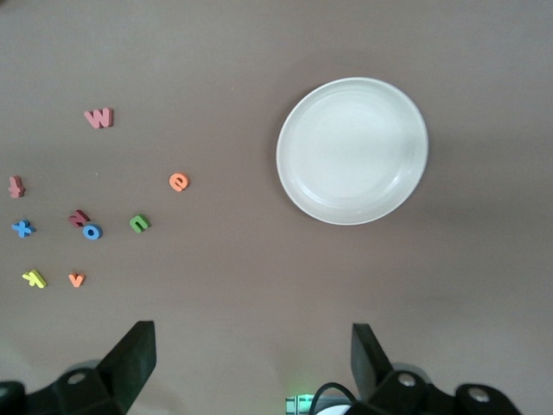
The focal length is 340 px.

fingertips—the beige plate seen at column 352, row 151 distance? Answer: ~13.6 inches
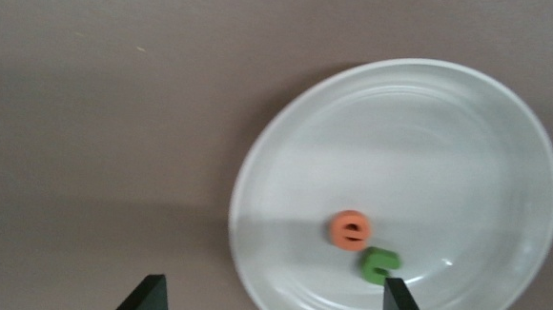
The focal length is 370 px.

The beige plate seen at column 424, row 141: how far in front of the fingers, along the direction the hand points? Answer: ~2.7 inches
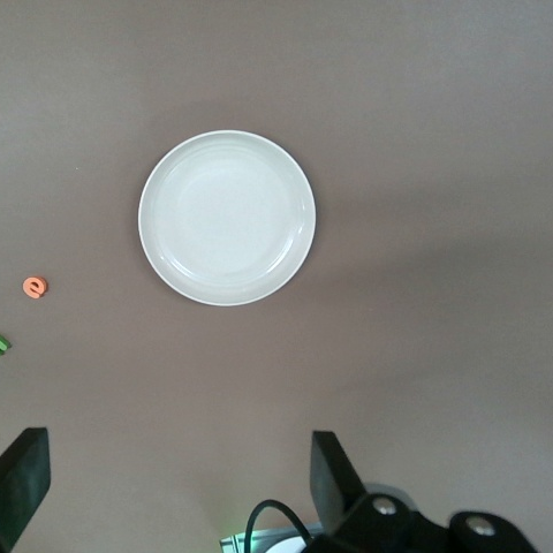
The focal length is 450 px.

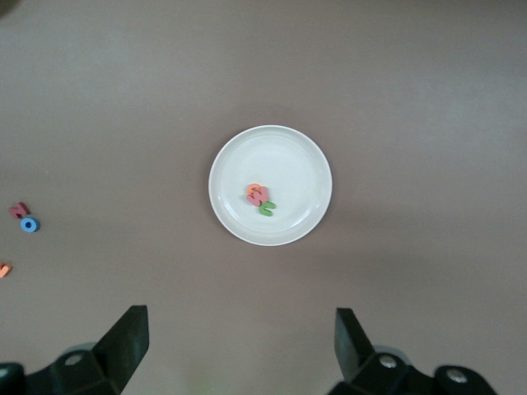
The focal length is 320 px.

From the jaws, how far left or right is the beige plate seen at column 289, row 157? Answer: right: 2.1 inches
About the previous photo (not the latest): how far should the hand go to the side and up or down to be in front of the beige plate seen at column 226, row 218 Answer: right: 1.1 inches, then up: 3.4 inches
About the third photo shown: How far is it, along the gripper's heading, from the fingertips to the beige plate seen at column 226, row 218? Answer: ~14.4 inches
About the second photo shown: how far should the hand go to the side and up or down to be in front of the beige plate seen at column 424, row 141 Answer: right: 3.4 inches, then up: 2.3 inches
